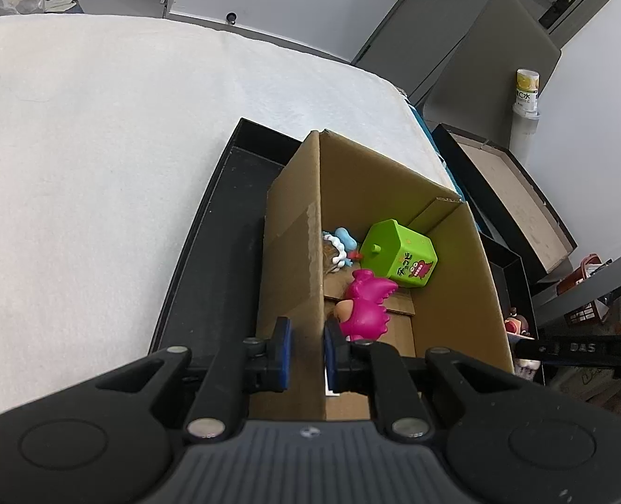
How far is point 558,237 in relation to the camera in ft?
2.522

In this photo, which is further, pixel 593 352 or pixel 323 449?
pixel 593 352

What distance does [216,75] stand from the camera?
379 mm

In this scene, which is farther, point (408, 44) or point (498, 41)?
point (408, 44)

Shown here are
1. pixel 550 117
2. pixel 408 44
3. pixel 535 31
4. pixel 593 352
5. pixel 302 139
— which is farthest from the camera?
pixel 408 44

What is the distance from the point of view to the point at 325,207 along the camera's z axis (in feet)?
0.940

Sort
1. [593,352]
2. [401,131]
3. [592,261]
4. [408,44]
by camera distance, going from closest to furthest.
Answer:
[593,352]
[401,131]
[592,261]
[408,44]

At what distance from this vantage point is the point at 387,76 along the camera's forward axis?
1.375 metres

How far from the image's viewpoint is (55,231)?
204mm

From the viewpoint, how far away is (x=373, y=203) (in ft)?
0.945

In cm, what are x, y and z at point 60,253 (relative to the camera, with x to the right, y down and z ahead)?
(-17.5, 0.2, 19.9)

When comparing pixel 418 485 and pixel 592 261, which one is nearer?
pixel 418 485

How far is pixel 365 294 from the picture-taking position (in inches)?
10.17

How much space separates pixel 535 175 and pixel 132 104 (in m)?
1.014

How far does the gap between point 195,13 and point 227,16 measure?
5.44 inches

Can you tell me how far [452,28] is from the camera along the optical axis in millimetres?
1056

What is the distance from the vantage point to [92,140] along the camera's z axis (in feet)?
0.833

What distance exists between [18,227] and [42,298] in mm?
61

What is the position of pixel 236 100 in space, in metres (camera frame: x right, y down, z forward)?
(-0.086, -0.176, 0.372)

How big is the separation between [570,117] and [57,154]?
1.125 meters

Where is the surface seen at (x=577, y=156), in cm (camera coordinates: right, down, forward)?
(74.5, -26.1, 73.5)

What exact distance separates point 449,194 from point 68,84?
0.391 meters

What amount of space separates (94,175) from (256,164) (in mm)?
155
